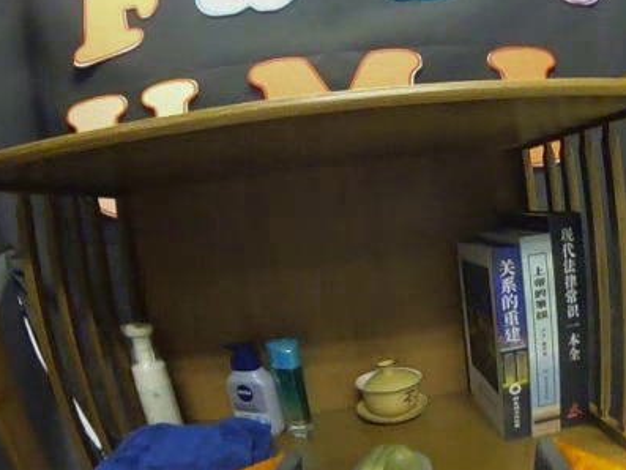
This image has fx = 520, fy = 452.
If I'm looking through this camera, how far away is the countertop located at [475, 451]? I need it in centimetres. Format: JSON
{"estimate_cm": 48.9}
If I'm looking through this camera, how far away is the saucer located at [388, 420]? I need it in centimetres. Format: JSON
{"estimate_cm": 59.4}
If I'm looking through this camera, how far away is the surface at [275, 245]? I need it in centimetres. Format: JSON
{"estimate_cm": 68.0}
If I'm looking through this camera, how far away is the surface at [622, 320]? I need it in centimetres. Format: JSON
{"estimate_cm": 41.0}
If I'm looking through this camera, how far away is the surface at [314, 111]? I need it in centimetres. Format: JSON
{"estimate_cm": 32.7}
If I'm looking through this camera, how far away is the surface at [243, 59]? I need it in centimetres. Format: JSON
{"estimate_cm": 104.5}
